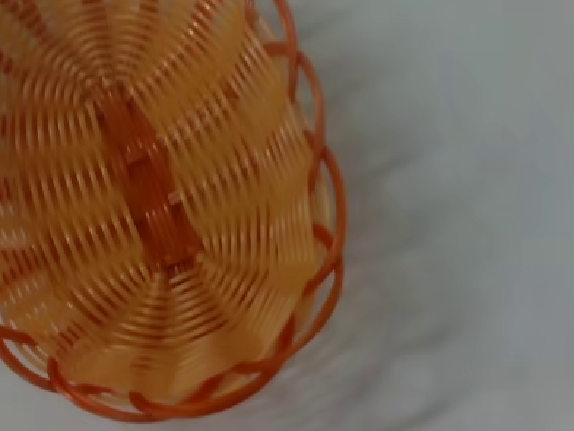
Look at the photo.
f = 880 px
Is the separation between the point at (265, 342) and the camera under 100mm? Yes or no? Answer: No
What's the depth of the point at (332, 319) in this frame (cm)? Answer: Approximately 27.9cm.
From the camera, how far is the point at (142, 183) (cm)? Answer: 29.3cm from the camera.
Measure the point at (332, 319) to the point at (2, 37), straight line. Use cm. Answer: About 14.8cm.
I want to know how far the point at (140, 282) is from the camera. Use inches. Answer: Depth: 10.9in.
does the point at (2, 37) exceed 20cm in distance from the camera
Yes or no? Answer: Yes
